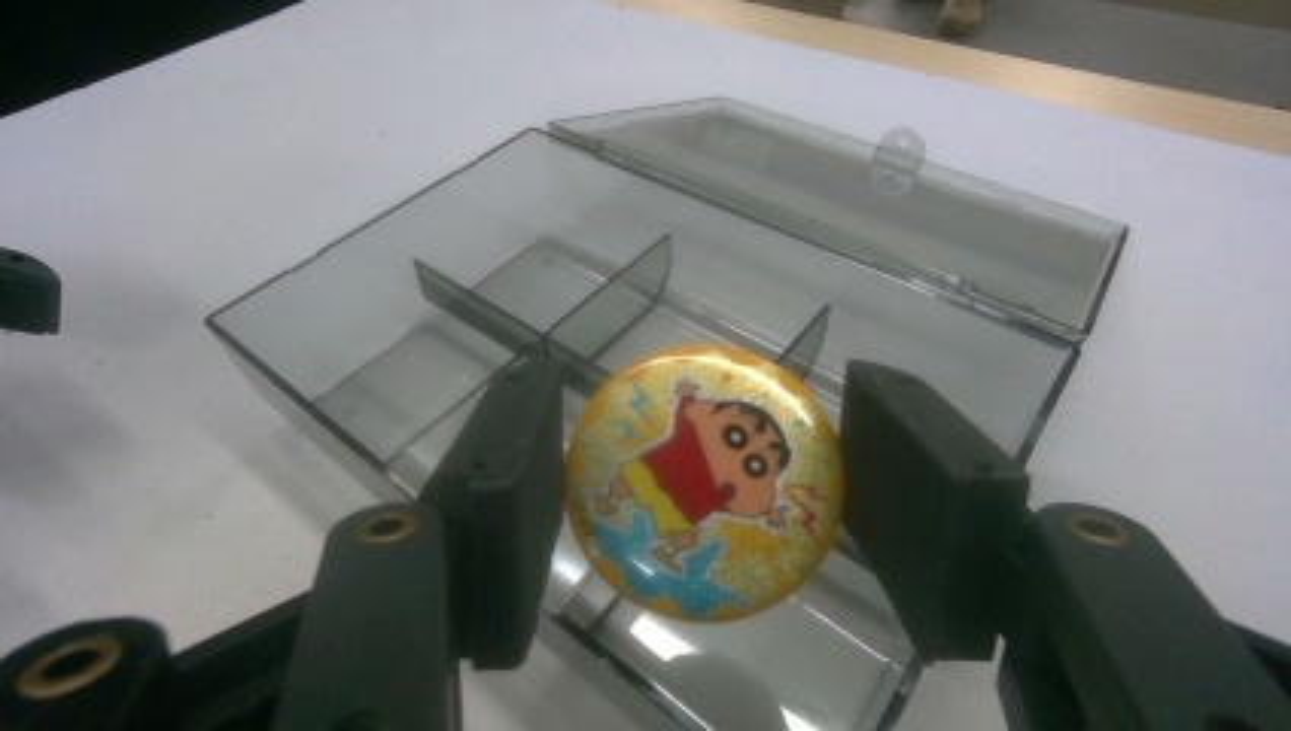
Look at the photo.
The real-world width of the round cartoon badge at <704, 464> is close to 3.5 cm.
